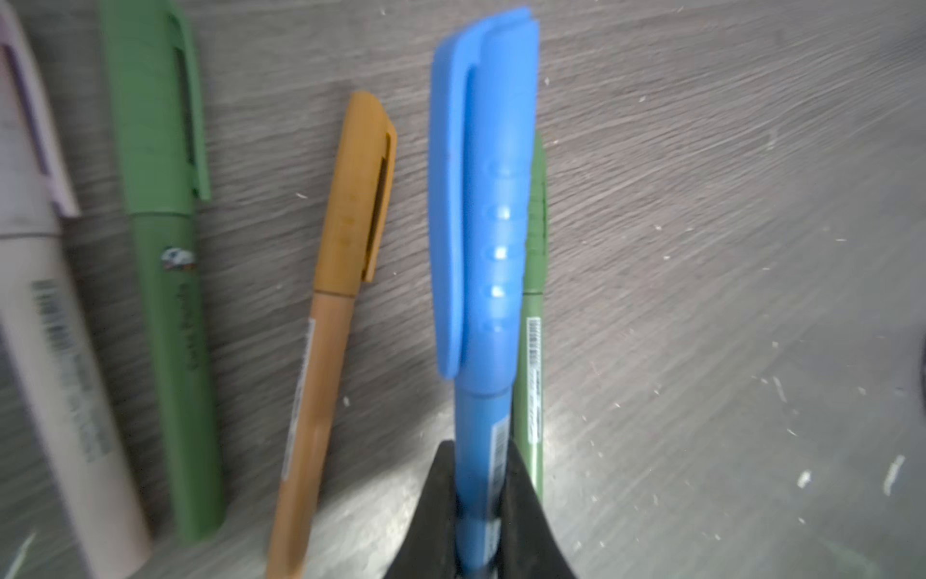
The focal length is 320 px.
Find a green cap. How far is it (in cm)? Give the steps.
Location: (538, 248)
Opposite edges: (534, 293), (542, 141)
Size in pixels = sqrt((542 - 534)^2 + (293 - 141)^2) = 152 px
Physical size ≈ 5.5 cm
Depth = focal length * physical size / size in pixels = 320 * 5.5 / 152 = 11.6 cm
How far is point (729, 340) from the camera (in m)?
0.175
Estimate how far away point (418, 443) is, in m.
0.114
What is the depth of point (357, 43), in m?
0.109
